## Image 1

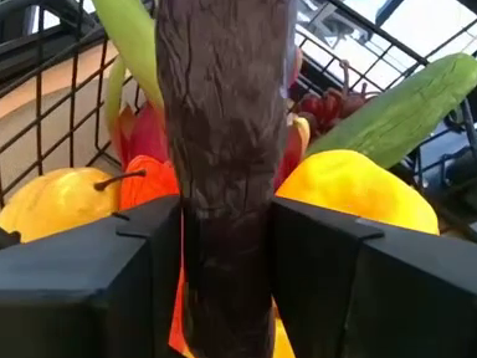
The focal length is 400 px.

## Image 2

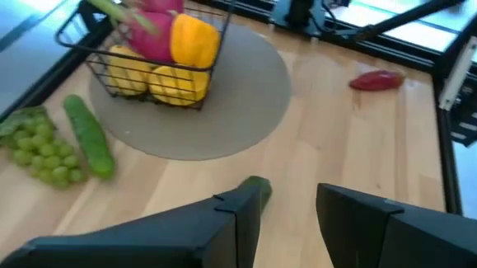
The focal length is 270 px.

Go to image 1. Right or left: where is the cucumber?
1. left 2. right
2

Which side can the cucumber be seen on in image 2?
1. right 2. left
2

